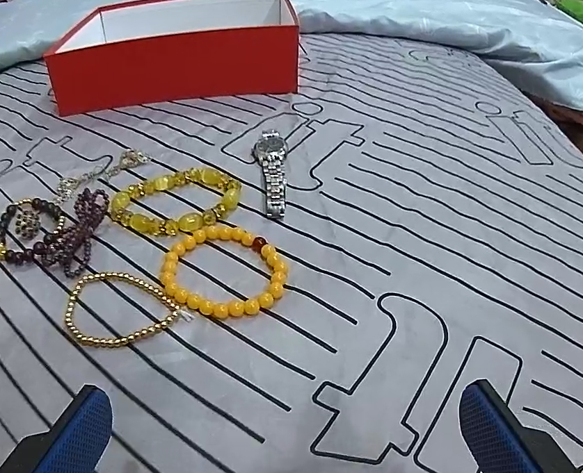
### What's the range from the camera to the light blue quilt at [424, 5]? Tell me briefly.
Close to 58.0 centimetres.

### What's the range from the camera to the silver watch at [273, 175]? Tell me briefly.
Close to 28.0 centimetres.

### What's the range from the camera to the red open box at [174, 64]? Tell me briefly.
Close to 34.4 centimetres.

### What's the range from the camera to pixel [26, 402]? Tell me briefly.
Close to 16.2 centimetres.

